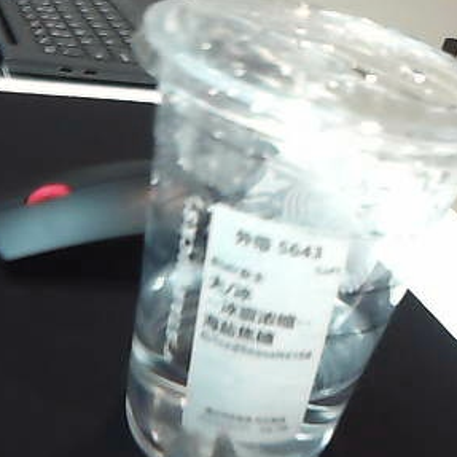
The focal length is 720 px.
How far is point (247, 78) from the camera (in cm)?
15.2
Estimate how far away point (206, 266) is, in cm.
17.1
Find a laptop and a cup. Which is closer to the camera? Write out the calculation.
Laptop: pixel (53, 18), depth ≈ 52.9 cm
Cup: pixel (317, 134), depth ≈ 14.8 cm
Comparison: 14.8 < 52.9
Closer: cup
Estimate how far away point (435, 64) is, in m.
0.195
